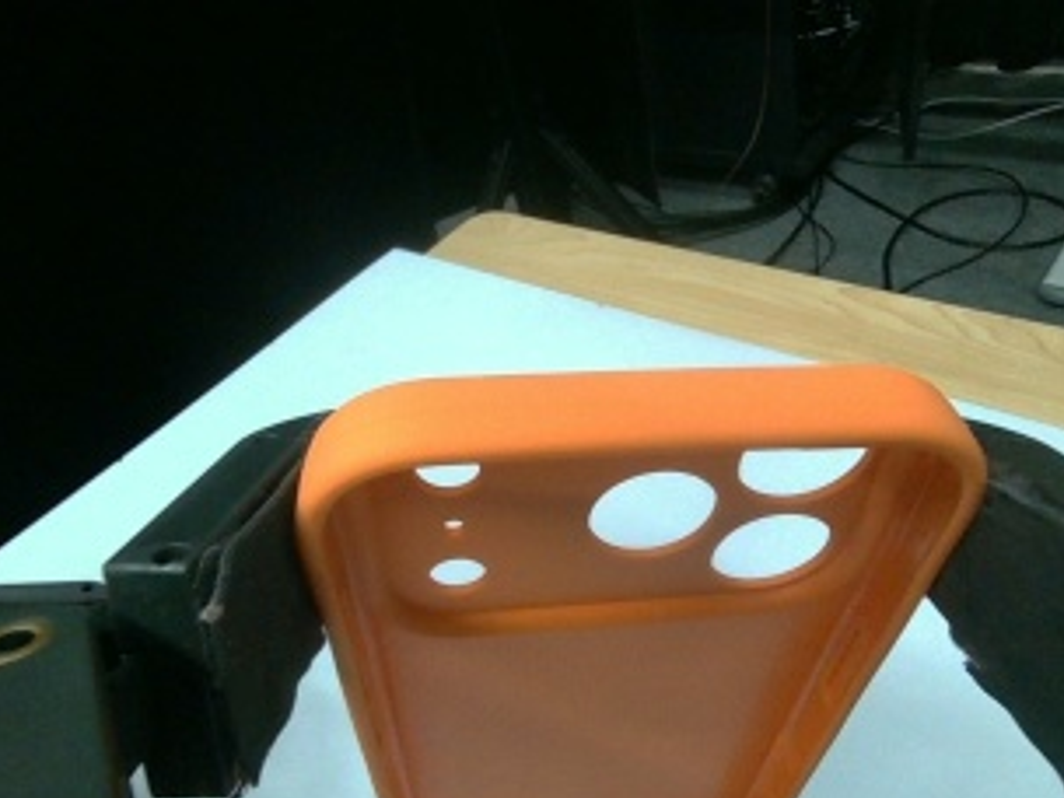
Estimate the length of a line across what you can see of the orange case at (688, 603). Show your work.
Real size ≈ 6.8 cm
Edges: (322, 614), (917, 597)
Size in pixels = √((917 - 322)² + (614 - 597)²) = 595 px
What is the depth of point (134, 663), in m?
0.065
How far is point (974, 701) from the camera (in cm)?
26.6
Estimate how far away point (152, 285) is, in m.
1.029
